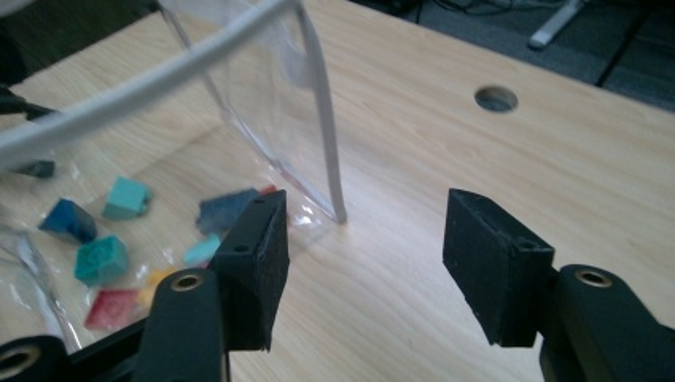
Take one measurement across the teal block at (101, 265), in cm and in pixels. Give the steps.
True size ≈ 3.7 cm
Edges: (94, 242), (107, 282)
Apparent size = √((107 - 94)² + (282 - 242)²) = 42 px
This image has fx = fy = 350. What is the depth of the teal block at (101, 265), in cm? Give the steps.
Distance from the camera = focal length × true size / apparent size = 350 × 3.7 / 42 = 30.8 cm
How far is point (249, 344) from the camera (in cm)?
7.4
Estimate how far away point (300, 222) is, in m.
0.33
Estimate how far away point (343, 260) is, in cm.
30.5
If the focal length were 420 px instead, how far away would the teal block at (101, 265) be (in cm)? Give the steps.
Distance from the camera = focal length × true size / apparent size = 420 × 3.7 / 42 = 37.0 cm
